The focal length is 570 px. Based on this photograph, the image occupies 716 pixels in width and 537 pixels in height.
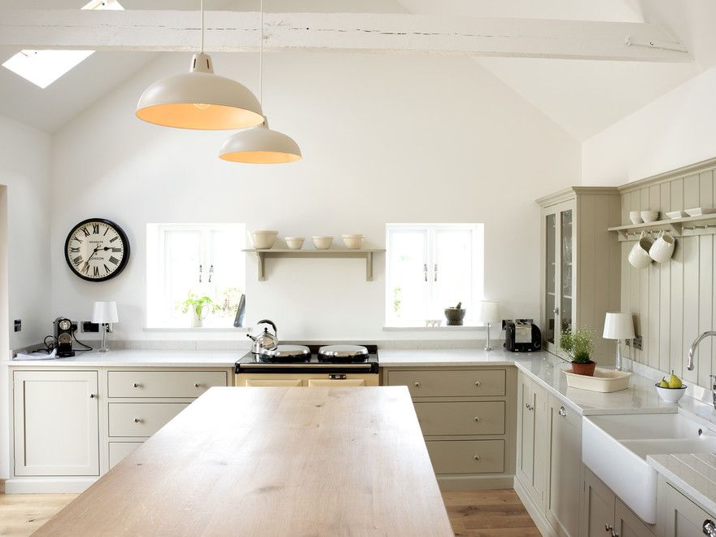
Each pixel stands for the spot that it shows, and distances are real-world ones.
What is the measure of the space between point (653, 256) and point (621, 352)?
0.71 meters

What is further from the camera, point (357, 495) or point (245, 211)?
point (245, 211)

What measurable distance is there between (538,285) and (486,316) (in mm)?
527

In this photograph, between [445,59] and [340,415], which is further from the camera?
[445,59]

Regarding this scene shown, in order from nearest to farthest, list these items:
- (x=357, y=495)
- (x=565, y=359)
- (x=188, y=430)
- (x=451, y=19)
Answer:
(x=357, y=495) < (x=188, y=430) < (x=451, y=19) < (x=565, y=359)

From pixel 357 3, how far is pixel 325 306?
231 cm

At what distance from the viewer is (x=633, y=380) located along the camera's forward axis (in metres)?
3.27

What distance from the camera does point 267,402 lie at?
260 cm

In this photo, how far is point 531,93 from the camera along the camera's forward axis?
4.22 metres

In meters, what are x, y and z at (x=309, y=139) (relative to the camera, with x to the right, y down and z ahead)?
(-0.37, -0.98, 4.36)

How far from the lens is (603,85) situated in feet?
11.4

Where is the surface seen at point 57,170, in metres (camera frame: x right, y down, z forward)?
(-2.26, -0.74, 4.38)

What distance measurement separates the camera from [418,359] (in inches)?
156

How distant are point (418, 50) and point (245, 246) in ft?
7.25

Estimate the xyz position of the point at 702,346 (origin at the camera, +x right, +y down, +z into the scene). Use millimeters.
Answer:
(1689, 381, 2757)

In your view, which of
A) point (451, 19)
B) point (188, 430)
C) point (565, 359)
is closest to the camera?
point (188, 430)

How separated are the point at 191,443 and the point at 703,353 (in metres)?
2.39

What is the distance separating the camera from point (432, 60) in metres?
4.38

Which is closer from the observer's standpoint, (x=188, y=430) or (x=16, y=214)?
(x=188, y=430)

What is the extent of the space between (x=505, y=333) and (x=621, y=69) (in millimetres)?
1986

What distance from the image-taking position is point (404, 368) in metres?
3.89

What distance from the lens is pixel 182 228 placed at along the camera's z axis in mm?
4565

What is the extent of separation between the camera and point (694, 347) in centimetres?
233
